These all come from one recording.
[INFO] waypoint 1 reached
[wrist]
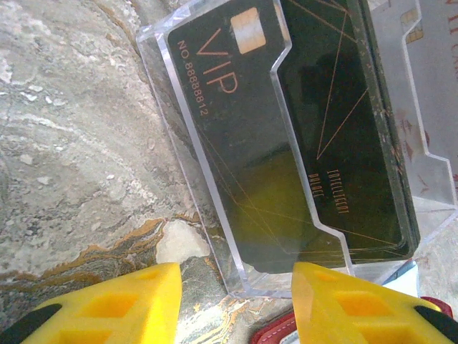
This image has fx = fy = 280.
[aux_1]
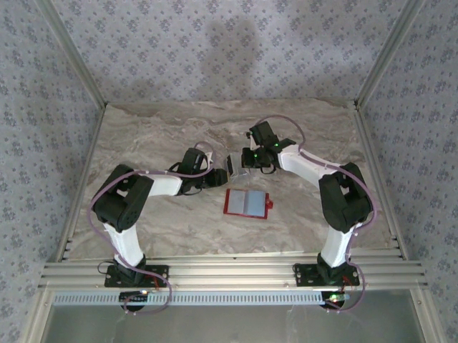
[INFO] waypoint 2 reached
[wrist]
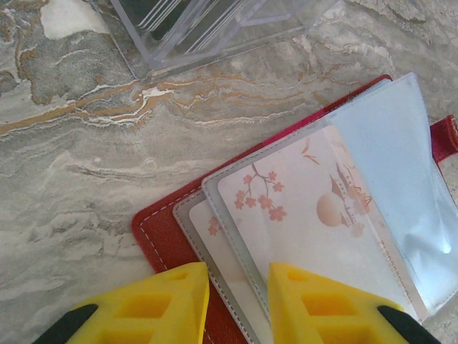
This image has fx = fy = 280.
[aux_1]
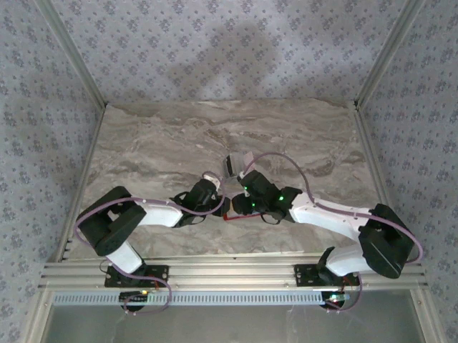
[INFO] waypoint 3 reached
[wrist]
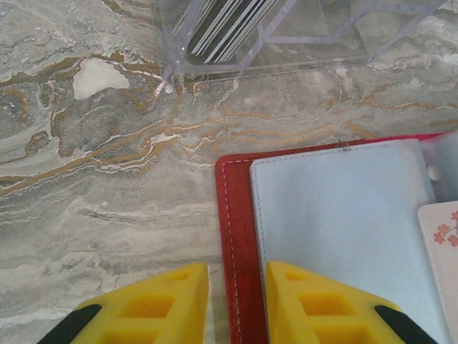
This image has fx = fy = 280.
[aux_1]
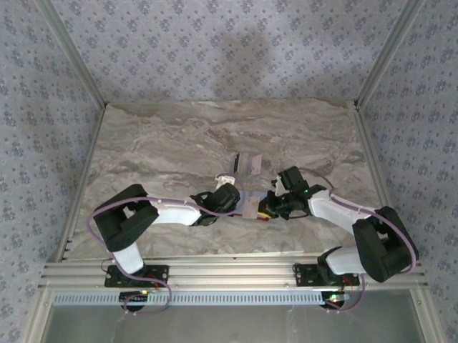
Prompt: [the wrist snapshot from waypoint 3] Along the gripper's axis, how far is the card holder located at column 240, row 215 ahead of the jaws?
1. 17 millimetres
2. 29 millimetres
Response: 1

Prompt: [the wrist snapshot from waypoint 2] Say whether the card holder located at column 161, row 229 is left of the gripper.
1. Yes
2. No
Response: 1

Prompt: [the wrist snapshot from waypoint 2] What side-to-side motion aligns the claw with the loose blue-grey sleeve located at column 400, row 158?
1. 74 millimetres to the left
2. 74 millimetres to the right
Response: 2

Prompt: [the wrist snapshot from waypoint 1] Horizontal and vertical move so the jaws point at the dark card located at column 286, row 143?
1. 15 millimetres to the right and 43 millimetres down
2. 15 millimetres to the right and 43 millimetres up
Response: 2

